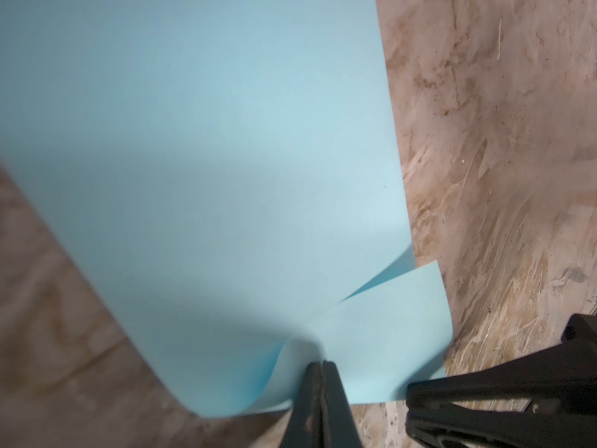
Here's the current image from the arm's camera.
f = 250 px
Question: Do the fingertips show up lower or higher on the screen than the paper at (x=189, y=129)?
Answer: Lower.

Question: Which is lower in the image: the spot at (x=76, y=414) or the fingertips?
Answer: The spot at (x=76, y=414).

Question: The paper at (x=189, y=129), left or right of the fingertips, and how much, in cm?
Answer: 3.1 cm to the left.

